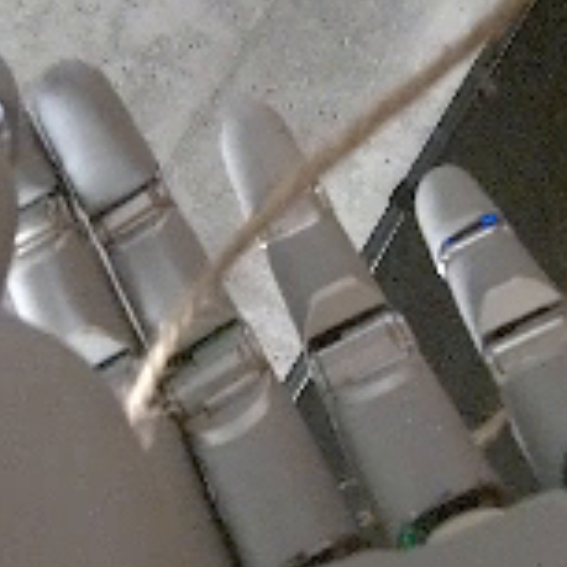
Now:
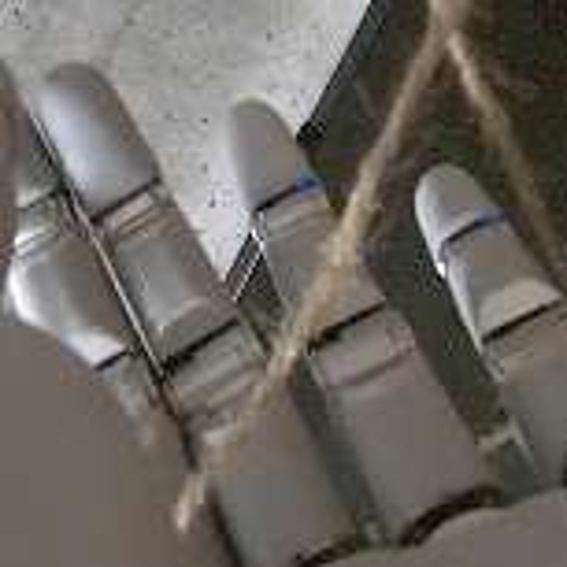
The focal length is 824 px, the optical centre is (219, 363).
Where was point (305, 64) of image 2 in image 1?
[401, 123]
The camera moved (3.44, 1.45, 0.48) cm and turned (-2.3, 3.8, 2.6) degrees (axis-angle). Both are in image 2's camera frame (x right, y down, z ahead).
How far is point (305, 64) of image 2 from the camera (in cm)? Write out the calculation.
Same point in image 1: (401, 123)
Lens distortion: small, but non-square pixels can throw off triangulation
Estimated depth ≈ 90.8 cm
